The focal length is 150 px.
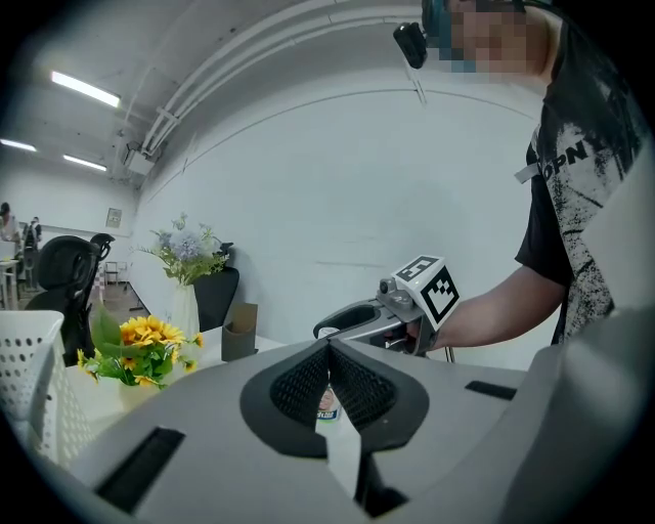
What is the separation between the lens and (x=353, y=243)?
2.223 feet

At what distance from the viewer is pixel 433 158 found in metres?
0.561

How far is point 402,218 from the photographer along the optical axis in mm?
612

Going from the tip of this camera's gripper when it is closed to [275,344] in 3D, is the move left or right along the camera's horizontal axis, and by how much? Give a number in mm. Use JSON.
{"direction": "left", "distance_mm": 193}

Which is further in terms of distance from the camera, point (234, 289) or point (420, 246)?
point (234, 289)

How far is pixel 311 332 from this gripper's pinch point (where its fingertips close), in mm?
685

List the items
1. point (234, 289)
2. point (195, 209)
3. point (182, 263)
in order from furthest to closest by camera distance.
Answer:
point (195, 209) → point (234, 289) → point (182, 263)

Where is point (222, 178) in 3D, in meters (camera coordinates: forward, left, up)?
(1.016, 0.843, 0.680)

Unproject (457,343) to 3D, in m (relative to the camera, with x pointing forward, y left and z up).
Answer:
(0.166, -0.186, -0.115)

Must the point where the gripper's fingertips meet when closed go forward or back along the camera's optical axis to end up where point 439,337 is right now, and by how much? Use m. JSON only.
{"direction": "forward", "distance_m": 0.069}

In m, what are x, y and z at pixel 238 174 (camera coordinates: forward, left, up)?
(0.948, 0.643, 0.645)

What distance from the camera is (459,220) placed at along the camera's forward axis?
1.748 feet

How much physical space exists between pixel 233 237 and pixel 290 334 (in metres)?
0.705

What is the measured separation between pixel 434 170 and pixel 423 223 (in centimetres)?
27.2

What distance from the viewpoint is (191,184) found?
122.3cm

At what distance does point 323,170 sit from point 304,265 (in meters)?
0.504

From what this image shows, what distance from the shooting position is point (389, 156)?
0.628 metres

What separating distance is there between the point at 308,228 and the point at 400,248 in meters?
0.437

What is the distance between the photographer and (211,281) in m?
0.789

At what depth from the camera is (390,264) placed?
0.626 metres

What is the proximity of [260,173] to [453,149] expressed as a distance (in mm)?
1106

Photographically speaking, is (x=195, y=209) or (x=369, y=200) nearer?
(x=369, y=200)

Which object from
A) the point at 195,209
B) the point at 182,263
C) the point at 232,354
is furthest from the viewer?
the point at 195,209

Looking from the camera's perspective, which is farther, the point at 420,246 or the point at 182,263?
the point at 420,246

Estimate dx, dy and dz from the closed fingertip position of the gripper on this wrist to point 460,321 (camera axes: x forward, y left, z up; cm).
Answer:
(5.7, -17.6, -2.9)

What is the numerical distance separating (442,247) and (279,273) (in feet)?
2.555

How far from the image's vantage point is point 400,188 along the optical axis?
614 millimetres
